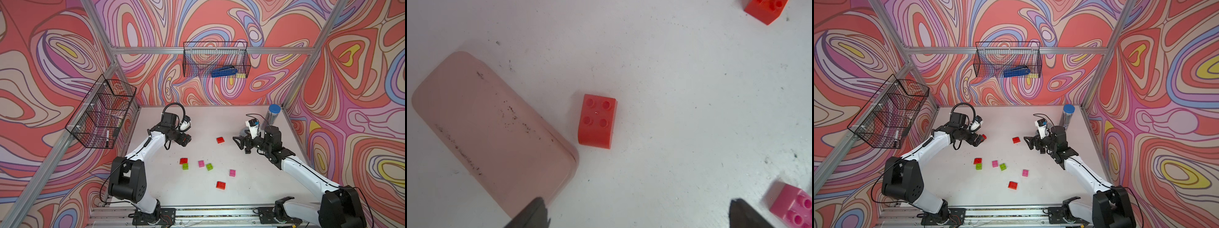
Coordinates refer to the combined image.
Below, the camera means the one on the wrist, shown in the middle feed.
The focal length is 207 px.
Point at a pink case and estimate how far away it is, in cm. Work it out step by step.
Pixel: (492, 132)
Endpoints: (431, 71), (556, 196)
Span in the image = sqrt((556 - 431)^2 + (196 - 71)^2) = 177 px
Actual span: about 16.0 cm
Depth = focal length * actual span / span in the image = 207 * 16.0 / 177 = 18.7 cm
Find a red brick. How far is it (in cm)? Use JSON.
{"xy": [598, 121], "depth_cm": 19.8}
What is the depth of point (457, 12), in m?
0.239
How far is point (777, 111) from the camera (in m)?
0.218
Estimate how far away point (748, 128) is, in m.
0.216
